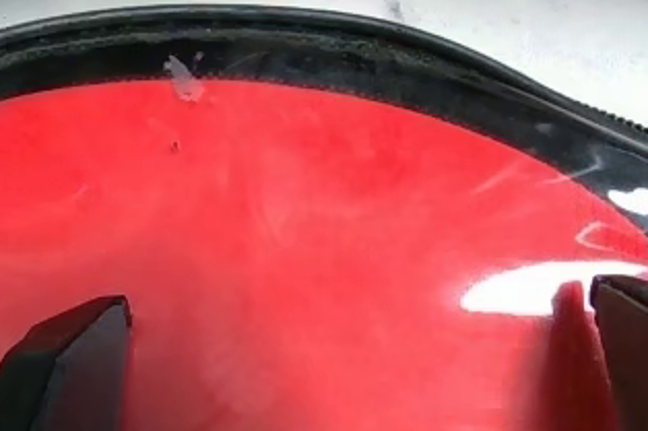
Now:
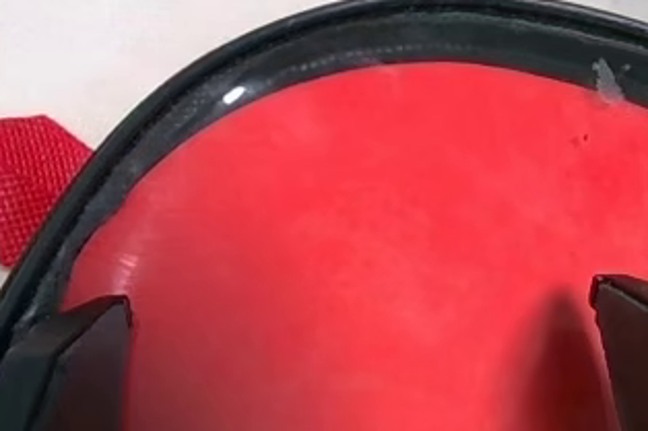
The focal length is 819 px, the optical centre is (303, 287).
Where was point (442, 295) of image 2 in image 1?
[172, 257]
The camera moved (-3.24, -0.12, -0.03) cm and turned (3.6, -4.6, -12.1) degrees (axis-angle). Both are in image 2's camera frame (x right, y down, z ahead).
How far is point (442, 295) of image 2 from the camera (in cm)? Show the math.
Match in image 1: (172, 257)
Lens distortion: small
With the camera's turn undone = (172, 257) rotated by (-3.6, 4.6, 12.1) degrees = (242, 289)
Shift in x = 242 - 442 = -200 px
Pixels from centre = 242 - 303 = -61 px
Depth = (focal length · move right - pixels from centre · move ahead) / shift = (819 · (-3.24) - (-61) · (-0.03)) / (-200) = (-2653.56 - 1.83) / (-200) = -2655.39 / (-200) = 13.3 cm
